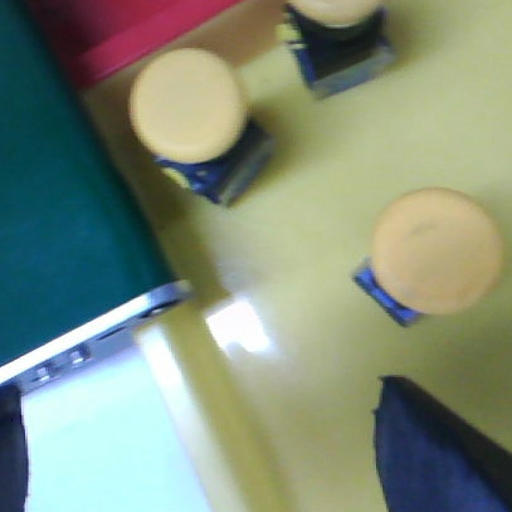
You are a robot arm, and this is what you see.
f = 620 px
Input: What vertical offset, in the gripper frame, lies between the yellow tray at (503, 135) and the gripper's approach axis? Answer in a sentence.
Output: Relative to where the jaws point in the wrist view, the yellow tray at (503, 135) is 1.1 inches up.
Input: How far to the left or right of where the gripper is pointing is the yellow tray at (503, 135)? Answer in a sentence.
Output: The left-right offset of the yellow tray at (503, 135) with respect to the end effector is 4.8 inches to the right.
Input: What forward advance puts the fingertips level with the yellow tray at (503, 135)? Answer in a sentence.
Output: The along-axis distance from the fingertips to the yellow tray at (503, 135) works out to 6.3 inches.
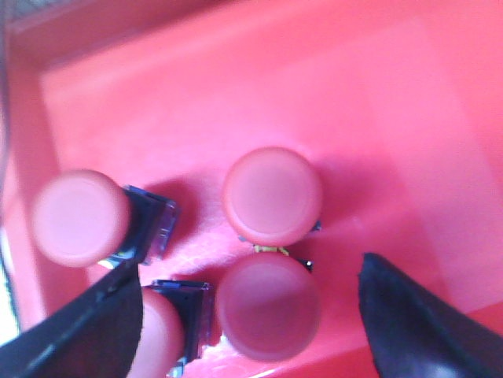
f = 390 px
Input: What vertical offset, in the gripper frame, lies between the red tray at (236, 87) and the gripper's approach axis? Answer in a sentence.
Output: Relative to where the jaws point in the wrist view, the red tray at (236, 87) is 1.6 inches up.
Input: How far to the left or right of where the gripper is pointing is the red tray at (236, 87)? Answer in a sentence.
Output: The left-right offset of the red tray at (236, 87) with respect to the end effector is 0.4 inches to the left.
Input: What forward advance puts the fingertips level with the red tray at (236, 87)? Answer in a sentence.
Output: The along-axis distance from the fingertips to the red tray at (236, 87) works out to 5.5 inches.
